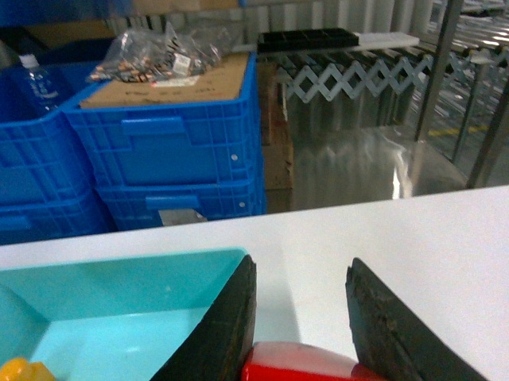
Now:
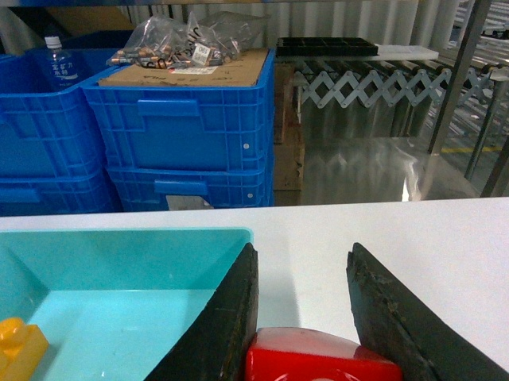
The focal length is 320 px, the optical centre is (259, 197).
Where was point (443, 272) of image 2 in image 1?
[435, 270]
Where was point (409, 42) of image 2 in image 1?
[390, 28]
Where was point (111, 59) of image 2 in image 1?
[91, 76]
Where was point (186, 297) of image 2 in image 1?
[187, 317]
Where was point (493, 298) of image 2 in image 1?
[484, 293]
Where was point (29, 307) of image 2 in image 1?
[31, 342]
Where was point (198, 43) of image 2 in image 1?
[178, 53]
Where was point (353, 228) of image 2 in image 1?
[347, 231]
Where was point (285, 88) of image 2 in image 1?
[268, 89]
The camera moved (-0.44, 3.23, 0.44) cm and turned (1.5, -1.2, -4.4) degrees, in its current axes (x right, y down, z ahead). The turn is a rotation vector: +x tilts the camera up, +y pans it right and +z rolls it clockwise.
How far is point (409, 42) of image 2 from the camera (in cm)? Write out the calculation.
Match in image 1: (390, 28)
Lens distortion: small
Without the rotation = (390, 28) rotated by (-1.5, 1.2, 4.4) degrees = (408, 48)
Disparity in y = 48 - 42 = 6 px, too small to triangulate
Depth by eye ≈ 193.9 cm
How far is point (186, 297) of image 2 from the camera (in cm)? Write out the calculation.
Match in image 1: (187, 317)
Lens distortion: small
Without the rotation = (187, 317) rotated by (-1.5, 1.2, 4.4) degrees = (184, 320)
Disparity in y = 320 - 297 = 23 px
Pixels from centre = 320 - 197 = 123 px
Depth = (focal length · move down - pixels from centre · move ahead) / disparity = (320 · 3.23 - 123 · 0.44) / 23 = (1033.6 - 54.12) / 23 = 979.48 / 23 = 42.6 cm
